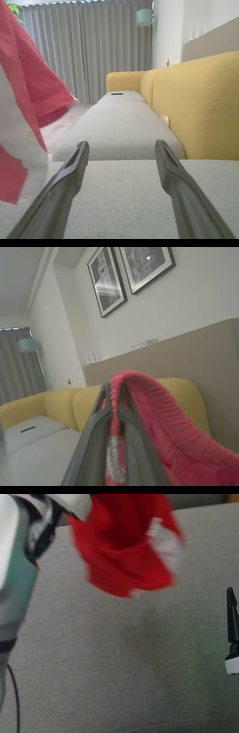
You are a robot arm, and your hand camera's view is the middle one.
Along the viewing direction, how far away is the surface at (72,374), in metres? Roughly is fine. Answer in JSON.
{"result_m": 2.19}
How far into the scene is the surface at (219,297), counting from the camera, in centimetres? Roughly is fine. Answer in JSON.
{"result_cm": 95}
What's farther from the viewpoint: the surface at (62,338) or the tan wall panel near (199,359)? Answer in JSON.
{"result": "surface at (62,338)"}
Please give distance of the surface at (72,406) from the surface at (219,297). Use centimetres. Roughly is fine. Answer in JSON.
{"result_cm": 143}
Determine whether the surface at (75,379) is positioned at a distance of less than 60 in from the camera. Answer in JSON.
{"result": false}
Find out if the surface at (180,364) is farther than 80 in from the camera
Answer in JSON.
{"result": false}
